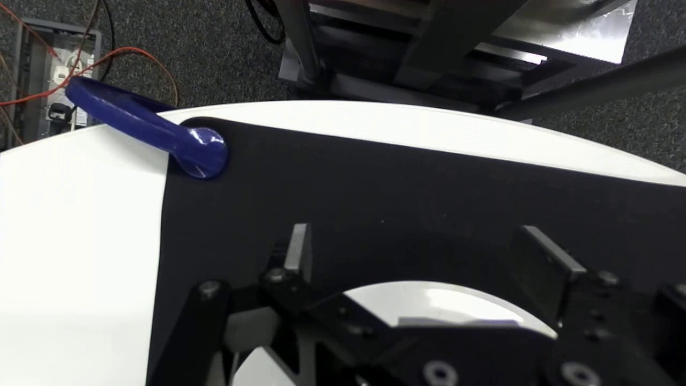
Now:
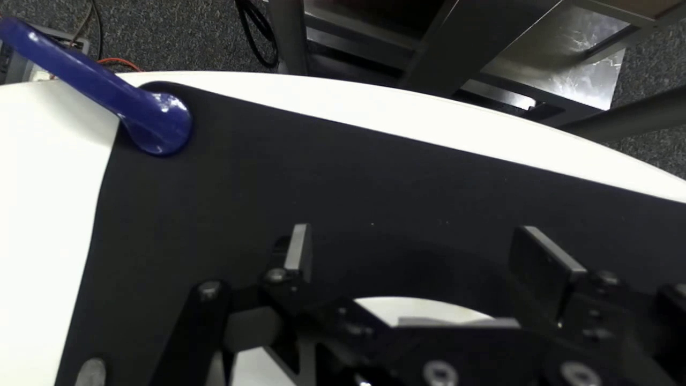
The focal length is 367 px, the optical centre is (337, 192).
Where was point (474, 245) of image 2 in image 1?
[471, 232]
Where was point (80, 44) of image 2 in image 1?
[93, 36]
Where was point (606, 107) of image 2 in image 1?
[618, 60]
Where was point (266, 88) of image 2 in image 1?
[287, 114]
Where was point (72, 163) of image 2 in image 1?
[136, 190]
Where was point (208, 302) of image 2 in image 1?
on the gripper
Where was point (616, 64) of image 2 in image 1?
[628, 13]
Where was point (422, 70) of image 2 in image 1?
[428, 41]
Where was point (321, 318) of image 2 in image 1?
on the gripper
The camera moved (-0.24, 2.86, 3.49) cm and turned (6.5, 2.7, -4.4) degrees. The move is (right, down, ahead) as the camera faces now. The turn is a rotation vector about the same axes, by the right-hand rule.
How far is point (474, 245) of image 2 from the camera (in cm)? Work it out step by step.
Same point in image 1: (471, 232)
Lens distortion: small
Without the rotation = (471, 232) rotated by (-6.5, -2.7, 4.4) degrees = (449, 283)
Shift in y = 283 - 245 = 38 px
Pixels from centre = 283 - 192 = 91 px
Depth = (focal length · move down - pixels from centre · move ahead) / shift = (367 · 2.86 - 91 · 3.49) / 38 = (1049.62 - 317.59) / 38 = 732.03 / 38 = 19.3 cm
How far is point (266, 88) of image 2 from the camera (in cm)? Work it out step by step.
Same point in image 1: (287, 114)
Lens distortion: small
Without the rotation = (287, 114) rotated by (-6.5, -2.7, 4.4) degrees = (275, 152)
Shift in y = 152 - 88 = 64 px
Pixels from centre = 152 - 192 = -40 px
Depth = (focal length · move down - pixels from centre · move ahead) / shift = (367 · 2.86 - (-40) · 3.49) / 64 = (1049.62 - (-139.6)) / 64 = 1189.22 / 64 = 18.6 cm
